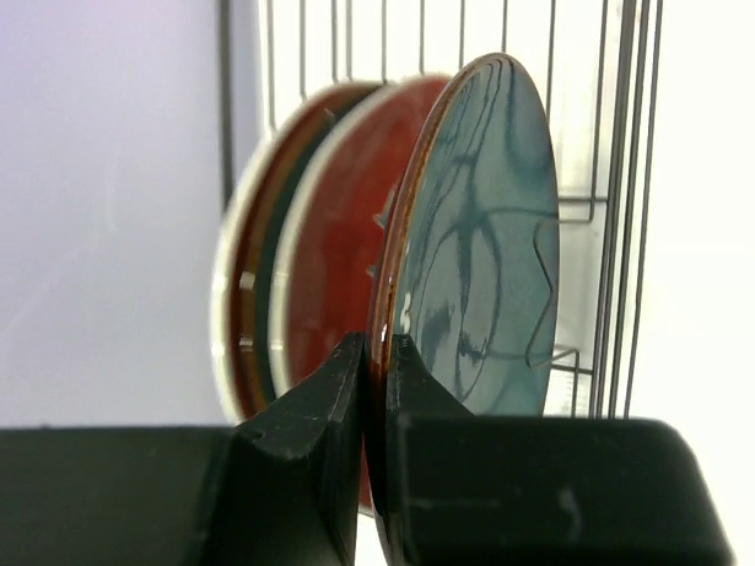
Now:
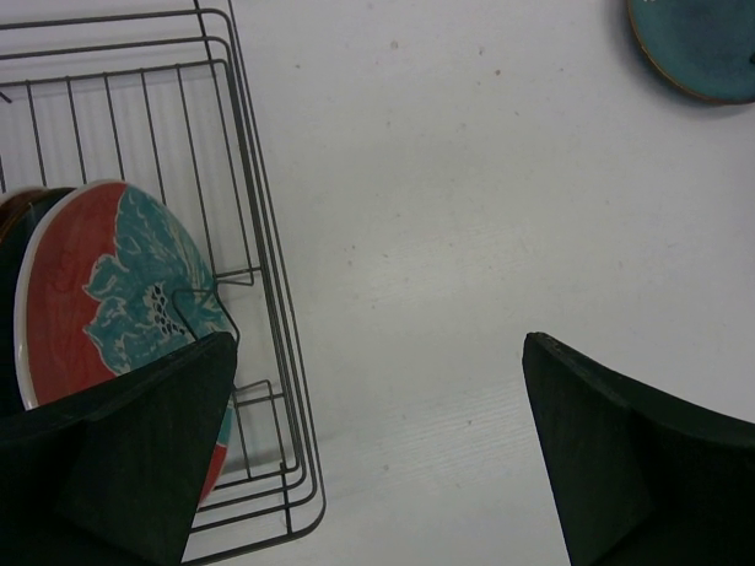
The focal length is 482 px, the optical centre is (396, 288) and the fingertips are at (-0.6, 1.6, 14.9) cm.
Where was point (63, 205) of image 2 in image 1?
[373, 104]
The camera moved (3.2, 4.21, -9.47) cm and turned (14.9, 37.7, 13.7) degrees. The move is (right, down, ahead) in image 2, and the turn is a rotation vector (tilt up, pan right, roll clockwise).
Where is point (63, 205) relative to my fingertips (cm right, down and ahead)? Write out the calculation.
Match in image 1: (373, 104)
Lens distortion: small
Corrected for the turn = (373, 104) rotated by (-14.9, -37.7, -13.7) degrees = (-41, 263)
Parallax in x = -41 - 63 = -104 px
Pixels from centre = -41 - 396 = -437 px
Depth = (focal length * move right - pixels from centre * move ahead) / parallax = (482 * 3.2 - (-437) * (-9.47)) / (-104) = (1542.4 - 4138.39) / (-104) = -2595.99 / (-104) = 25.0 cm
Right of the camera ≈ -17.6 cm
Down from the camera ≈ -4.4 cm
Offset = (right, down, depth) - fingertips = (-17.6, -4.4, 25.0) - (-0.6, 1.6, 14.9) = (-17.0, -6.0, 10.1) cm
Between the fingers? no
